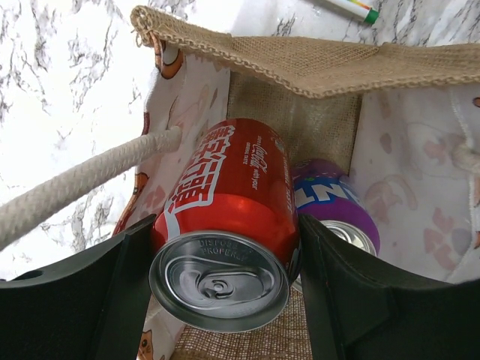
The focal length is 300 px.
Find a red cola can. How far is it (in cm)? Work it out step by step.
Position in the image: (223, 270)
Edge pixels: (156, 219), (297, 229)
Apparent span = sqrt((297 - 156)^2 + (229 - 219)^2) = 141 px
True span: about 5.6 cm
Distance from the camera = focal length * true span / apparent span = 300 * 5.6 / 141 = 11.9 cm
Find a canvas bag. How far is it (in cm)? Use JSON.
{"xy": [289, 82], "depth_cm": 10.6}
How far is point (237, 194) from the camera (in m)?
0.110
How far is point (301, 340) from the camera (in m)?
0.208
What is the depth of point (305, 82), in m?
0.112
